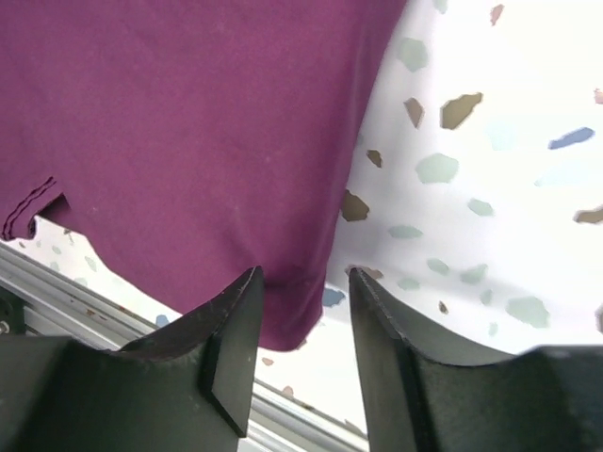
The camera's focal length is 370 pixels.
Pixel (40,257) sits 331 millimetres from the camera.
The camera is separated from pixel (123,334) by 309 millimetres.
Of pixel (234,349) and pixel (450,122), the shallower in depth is pixel (234,349).
